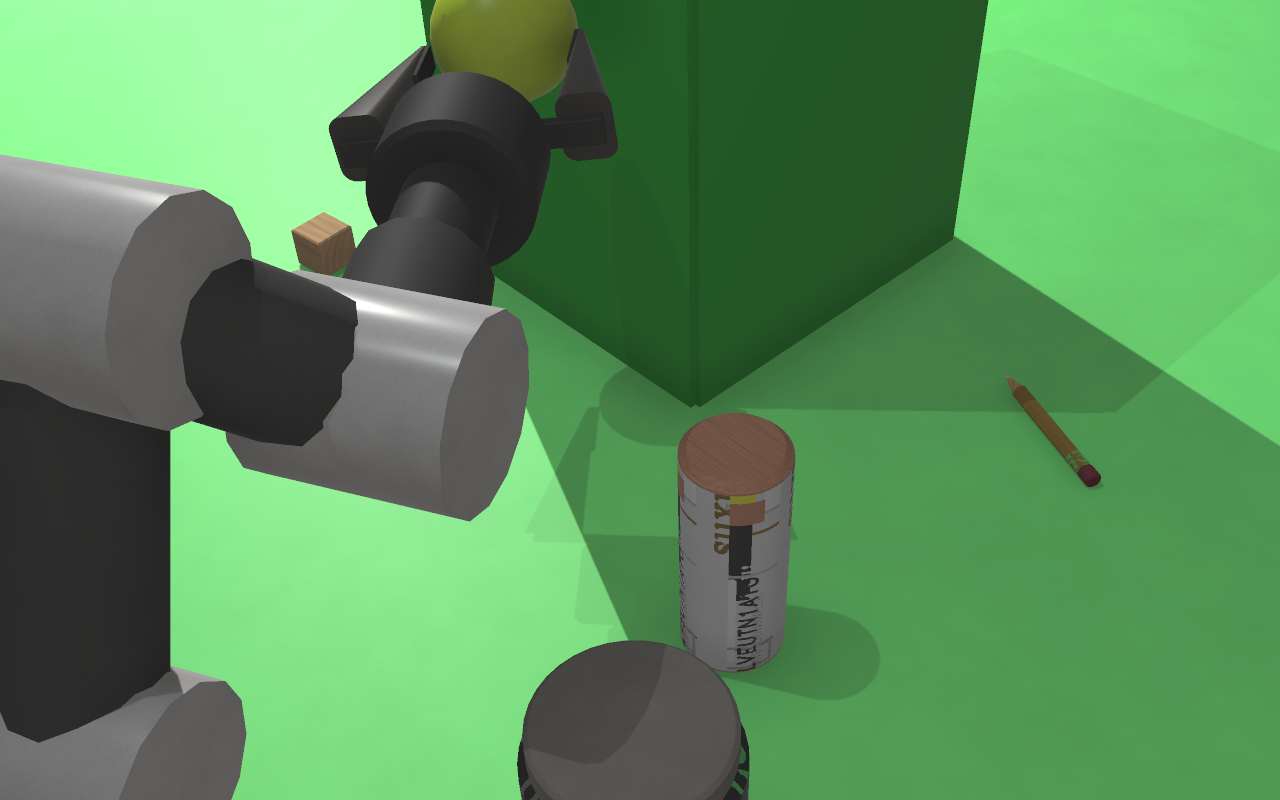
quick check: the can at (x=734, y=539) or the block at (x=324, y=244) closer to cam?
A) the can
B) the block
A
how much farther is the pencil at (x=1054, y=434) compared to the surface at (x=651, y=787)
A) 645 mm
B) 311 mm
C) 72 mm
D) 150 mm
B
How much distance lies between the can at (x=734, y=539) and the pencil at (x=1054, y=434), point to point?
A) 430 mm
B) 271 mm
B
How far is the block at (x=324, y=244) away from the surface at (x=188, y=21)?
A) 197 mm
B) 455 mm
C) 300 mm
B
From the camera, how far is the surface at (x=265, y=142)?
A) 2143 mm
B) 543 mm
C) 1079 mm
C
